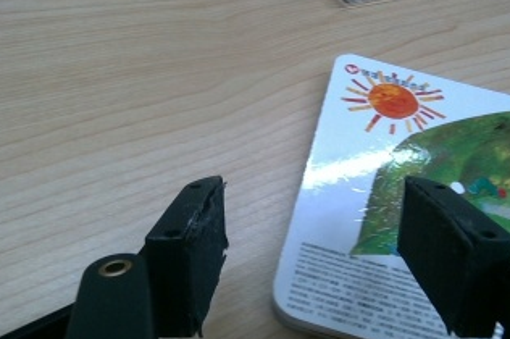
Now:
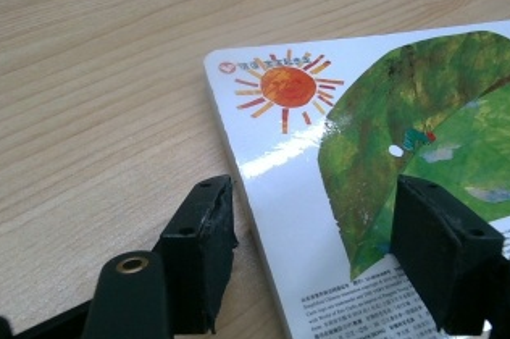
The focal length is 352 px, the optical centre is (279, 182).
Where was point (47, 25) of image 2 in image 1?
[337, 40]
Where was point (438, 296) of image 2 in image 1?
on the gripper
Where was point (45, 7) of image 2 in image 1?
[333, 26]
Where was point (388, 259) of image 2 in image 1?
moved
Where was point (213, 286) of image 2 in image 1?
on the gripper
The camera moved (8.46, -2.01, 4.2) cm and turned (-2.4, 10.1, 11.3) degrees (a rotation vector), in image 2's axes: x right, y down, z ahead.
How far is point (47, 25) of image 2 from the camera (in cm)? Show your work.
Match in image 1: (337, 40)
Lens distortion: small
With the camera's turn undone = (337, 40) rotated by (2.4, -10.1, -11.3) degrees = (245, 21)
Disparity in x = 245 − 47 = 198 px
Pixels from centre = 245 − 279 = -34 px
Depth = (focal length × move right − pixels from centre × move ahead) ÷ disparity = (352 × 8.46 − (-34) × 4.2) ÷ 198 = (2977.92 − (-142.8)) ÷ 198 = 3120.72 ÷ 198 = 15.8 cm
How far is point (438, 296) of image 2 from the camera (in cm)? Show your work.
Match in image 1: it moves with the camera, so can't triangulate
Depth by eye ≈ 7.4 cm
